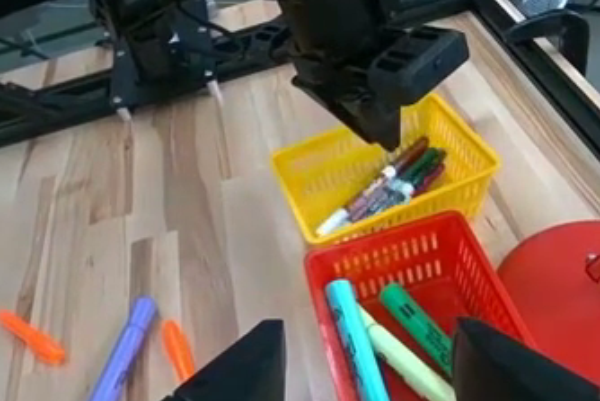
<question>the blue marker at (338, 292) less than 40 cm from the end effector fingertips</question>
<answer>Yes</answer>
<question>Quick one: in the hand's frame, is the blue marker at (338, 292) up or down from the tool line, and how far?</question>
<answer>11.7 cm down</answer>
